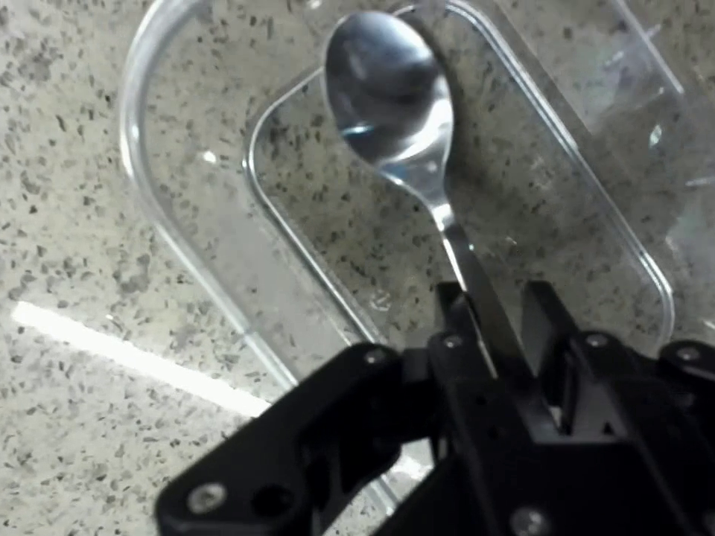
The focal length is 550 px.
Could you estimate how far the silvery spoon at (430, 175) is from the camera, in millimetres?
180 millimetres from the camera.
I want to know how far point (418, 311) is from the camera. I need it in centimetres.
Its depth is about 19.4 centimetres.
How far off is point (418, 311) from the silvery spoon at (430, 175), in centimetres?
About 4.9 centimetres apart.
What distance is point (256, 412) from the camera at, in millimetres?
About 201 millimetres.
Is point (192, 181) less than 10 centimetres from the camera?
No
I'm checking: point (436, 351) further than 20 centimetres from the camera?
No
